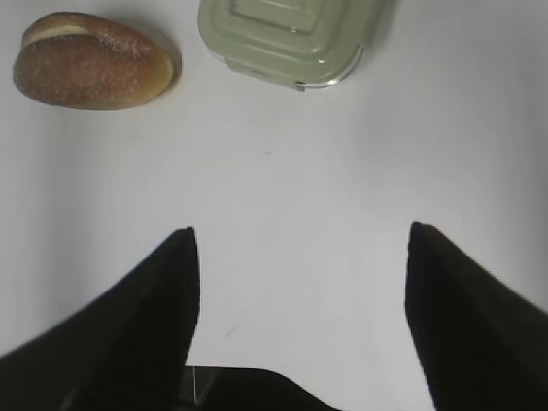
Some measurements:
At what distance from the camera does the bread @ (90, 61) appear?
It's 0.30 meters away.
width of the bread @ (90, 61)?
roughly 0.06 meters
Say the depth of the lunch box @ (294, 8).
0.26 meters, roughly.
